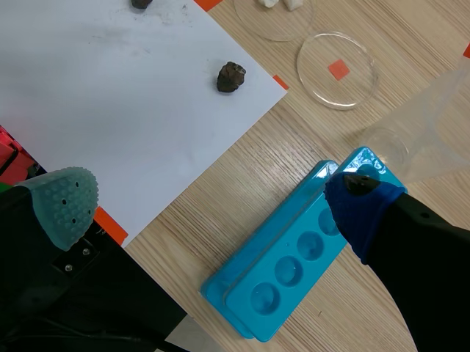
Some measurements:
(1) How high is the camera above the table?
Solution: 25.4 centimeters
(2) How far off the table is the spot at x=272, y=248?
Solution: 5.5 centimeters
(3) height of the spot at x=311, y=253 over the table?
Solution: 5.0 centimeters
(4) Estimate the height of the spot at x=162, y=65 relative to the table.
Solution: 0.0 centimeters
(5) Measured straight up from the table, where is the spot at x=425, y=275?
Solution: 19.1 centimeters
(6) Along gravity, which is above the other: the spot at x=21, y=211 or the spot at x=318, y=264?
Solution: the spot at x=21, y=211
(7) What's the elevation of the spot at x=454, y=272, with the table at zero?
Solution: 20.0 centimeters
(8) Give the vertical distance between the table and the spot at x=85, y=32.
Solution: 0.0 centimeters
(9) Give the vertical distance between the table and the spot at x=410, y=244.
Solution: 18.8 centimeters
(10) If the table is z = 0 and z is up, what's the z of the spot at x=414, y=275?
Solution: 18.8 centimeters
